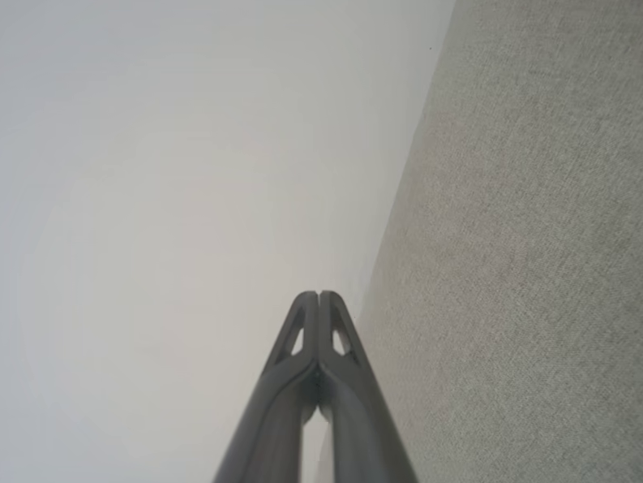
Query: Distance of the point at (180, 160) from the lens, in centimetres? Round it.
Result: 52 cm.
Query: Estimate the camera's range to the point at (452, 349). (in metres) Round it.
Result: 0.25 m.
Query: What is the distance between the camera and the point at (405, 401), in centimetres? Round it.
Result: 31 cm.
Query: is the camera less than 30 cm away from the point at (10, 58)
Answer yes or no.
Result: No.
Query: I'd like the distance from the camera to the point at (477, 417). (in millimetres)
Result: 217 mm.
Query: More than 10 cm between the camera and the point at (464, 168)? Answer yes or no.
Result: Yes.
